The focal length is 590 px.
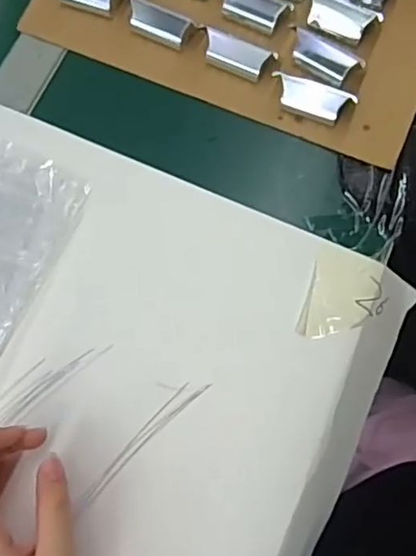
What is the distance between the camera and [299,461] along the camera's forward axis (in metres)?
0.405

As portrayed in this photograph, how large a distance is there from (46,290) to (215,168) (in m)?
0.154

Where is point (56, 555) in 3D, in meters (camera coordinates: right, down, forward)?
(-0.084, 0.153, 0.349)

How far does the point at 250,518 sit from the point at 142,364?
12.3 cm

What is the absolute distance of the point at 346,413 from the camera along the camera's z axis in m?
0.419

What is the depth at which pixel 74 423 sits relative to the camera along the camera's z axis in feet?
1.336

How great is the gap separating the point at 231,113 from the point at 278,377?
20.6 centimetres

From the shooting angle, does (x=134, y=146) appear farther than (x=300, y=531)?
Yes

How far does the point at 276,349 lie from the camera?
419 mm

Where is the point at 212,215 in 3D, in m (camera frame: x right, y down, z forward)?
(0.004, -0.048, 0.441)

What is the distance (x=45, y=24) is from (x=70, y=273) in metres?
0.217

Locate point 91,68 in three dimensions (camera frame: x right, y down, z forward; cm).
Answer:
(-9.4, -17.0, 47.5)

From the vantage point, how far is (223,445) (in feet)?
1.349

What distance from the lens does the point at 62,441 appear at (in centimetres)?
40.3

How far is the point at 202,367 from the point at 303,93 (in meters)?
0.215

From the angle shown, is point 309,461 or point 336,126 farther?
point 336,126

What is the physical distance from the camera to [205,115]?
46.2 cm

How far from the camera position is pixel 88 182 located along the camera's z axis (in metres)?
0.447

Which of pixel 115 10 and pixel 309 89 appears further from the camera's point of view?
pixel 115 10

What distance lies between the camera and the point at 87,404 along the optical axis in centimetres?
41.1

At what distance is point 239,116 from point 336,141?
78 mm
